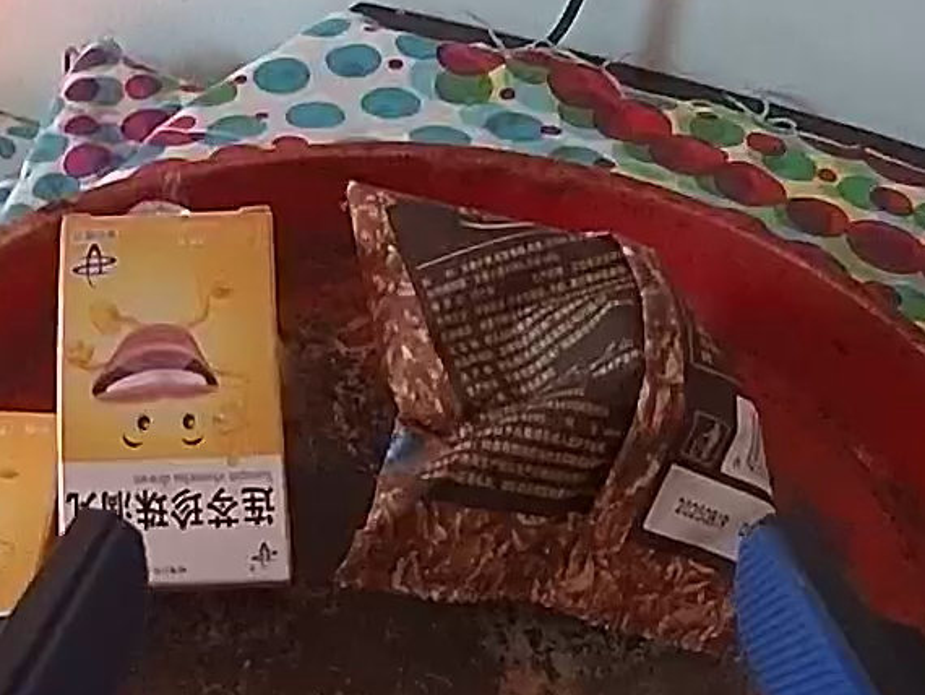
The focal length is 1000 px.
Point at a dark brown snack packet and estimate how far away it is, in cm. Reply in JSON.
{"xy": [576, 448], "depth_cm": 19.5}
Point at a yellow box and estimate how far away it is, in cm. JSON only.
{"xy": [171, 369], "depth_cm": 21.5}
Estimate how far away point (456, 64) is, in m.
0.439
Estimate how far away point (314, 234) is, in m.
0.319
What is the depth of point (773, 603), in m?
0.101
